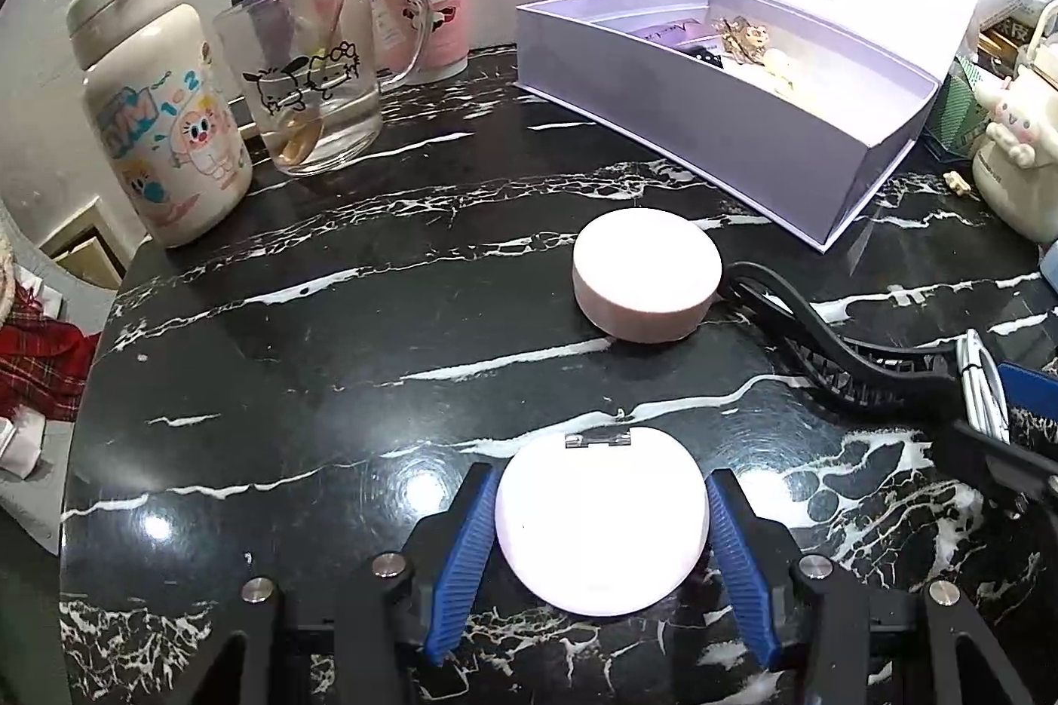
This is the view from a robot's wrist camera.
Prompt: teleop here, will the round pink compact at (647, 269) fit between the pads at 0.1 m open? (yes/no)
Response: Yes.

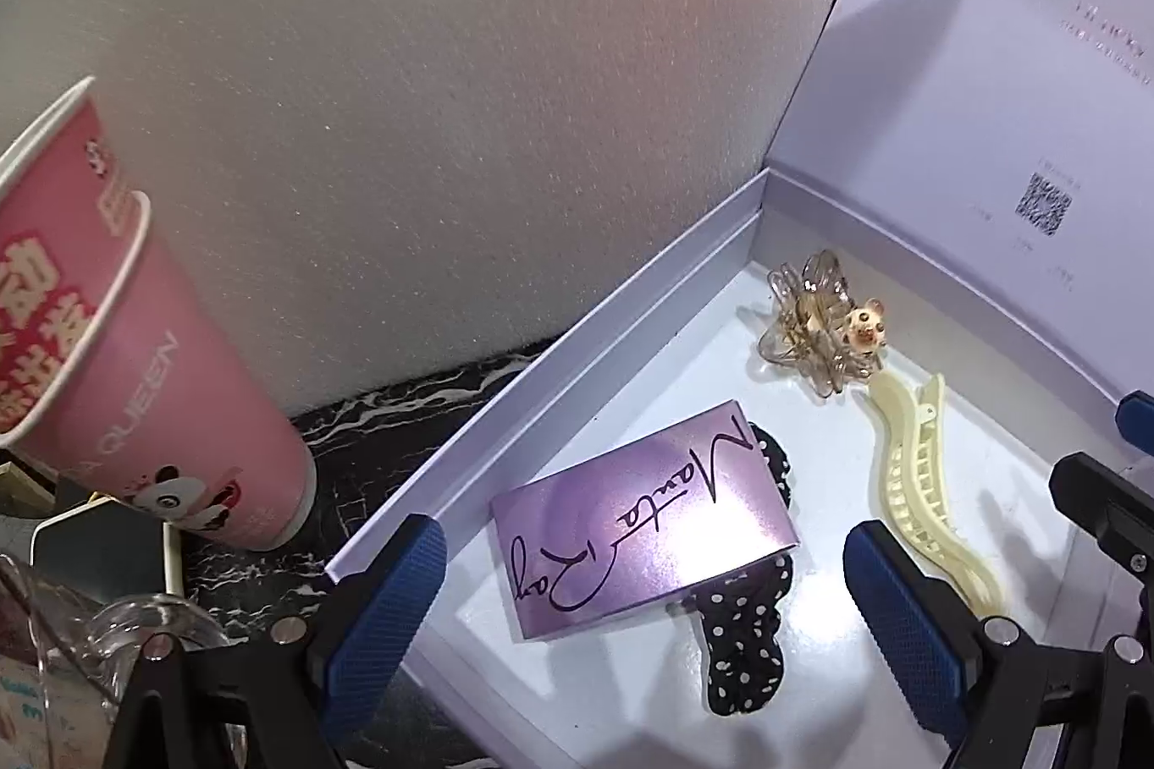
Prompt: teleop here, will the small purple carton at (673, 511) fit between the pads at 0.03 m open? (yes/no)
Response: No.

